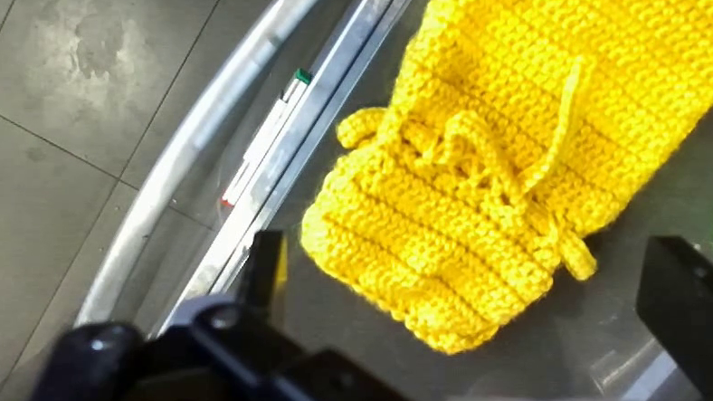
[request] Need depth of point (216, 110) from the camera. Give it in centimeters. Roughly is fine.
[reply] 46 centimeters or so.
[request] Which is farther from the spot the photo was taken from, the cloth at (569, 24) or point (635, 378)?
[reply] The farther one is point (635, 378).
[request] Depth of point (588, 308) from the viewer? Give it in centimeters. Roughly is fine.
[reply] That's 44 centimeters.
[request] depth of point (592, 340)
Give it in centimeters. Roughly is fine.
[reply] 45 centimeters or so.
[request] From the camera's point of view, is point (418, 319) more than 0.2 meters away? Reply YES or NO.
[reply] YES.
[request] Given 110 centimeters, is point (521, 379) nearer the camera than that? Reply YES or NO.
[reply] YES.
